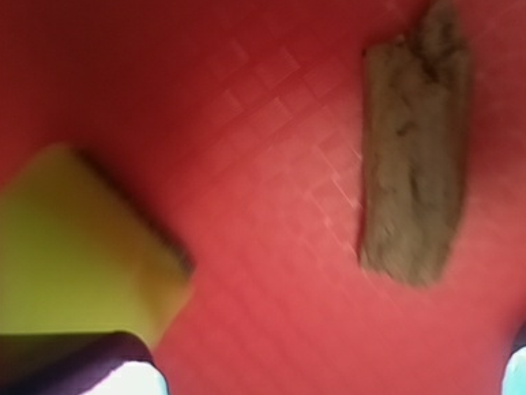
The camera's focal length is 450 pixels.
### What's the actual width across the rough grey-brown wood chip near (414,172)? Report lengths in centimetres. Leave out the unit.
2.3

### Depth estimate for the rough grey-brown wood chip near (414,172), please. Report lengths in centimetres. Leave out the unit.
9.4

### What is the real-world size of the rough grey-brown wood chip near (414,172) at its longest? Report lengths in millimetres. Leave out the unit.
60

